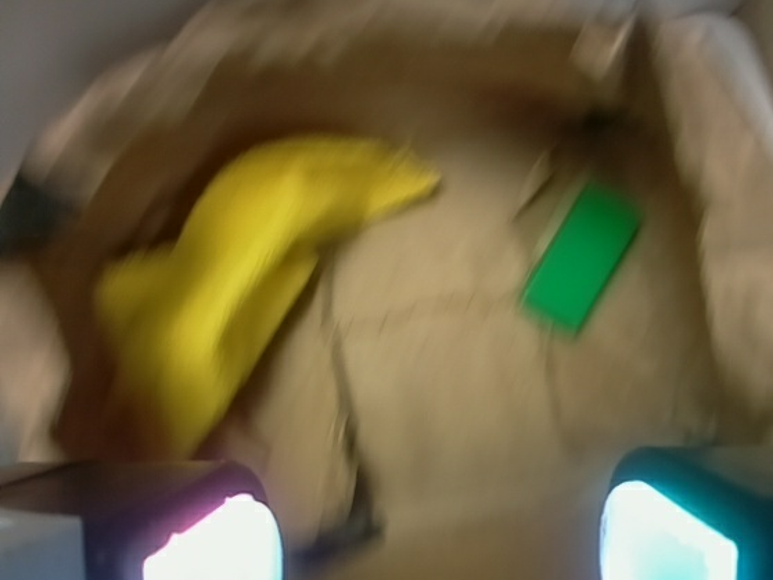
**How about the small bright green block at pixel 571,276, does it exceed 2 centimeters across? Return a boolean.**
true

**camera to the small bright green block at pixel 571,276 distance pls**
21.0 centimeters

